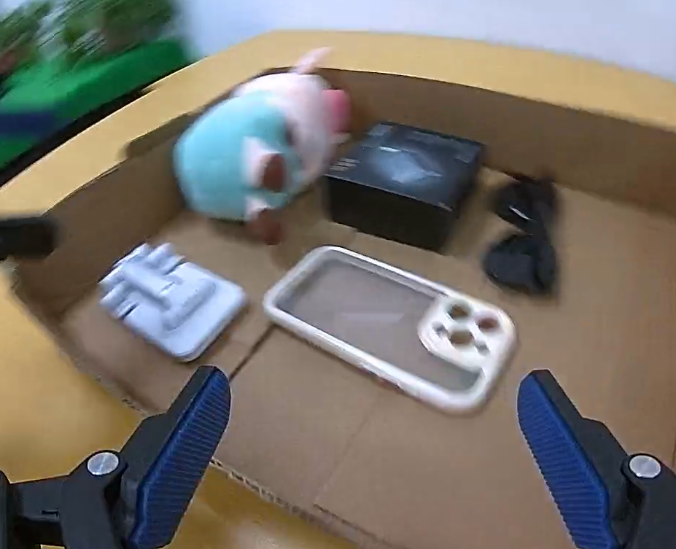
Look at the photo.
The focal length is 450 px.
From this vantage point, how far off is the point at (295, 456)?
Approximately 21.5cm.
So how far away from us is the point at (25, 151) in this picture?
87.9cm, roughly.
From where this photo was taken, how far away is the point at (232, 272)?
Close to 32.2cm.
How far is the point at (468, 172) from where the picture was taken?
Around 31.4cm.
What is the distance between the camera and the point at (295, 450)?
Around 21.8cm.
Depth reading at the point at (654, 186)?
About 31.5cm from the camera.
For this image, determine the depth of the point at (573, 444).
Around 7.7cm.
